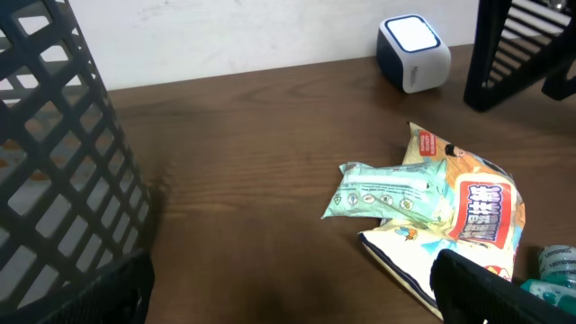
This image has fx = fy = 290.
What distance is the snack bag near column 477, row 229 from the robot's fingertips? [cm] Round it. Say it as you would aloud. twenty-three centimetres
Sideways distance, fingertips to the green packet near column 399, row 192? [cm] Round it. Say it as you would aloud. eleven centimetres to the right
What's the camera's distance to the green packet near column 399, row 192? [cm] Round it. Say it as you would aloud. twenty-eight centimetres
